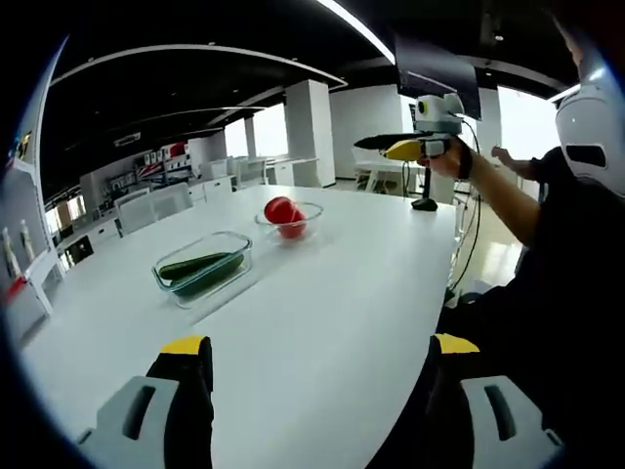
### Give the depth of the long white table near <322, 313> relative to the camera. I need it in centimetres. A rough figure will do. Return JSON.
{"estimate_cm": 27}

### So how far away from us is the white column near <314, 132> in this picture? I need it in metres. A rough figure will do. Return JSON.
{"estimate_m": 3.82}

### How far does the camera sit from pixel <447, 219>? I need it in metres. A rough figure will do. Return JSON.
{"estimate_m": 0.54}

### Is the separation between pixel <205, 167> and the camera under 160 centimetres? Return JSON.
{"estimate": false}

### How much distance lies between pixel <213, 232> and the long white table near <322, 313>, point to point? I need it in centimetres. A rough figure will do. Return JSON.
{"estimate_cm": 48}

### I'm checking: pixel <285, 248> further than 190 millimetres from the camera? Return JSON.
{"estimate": true}

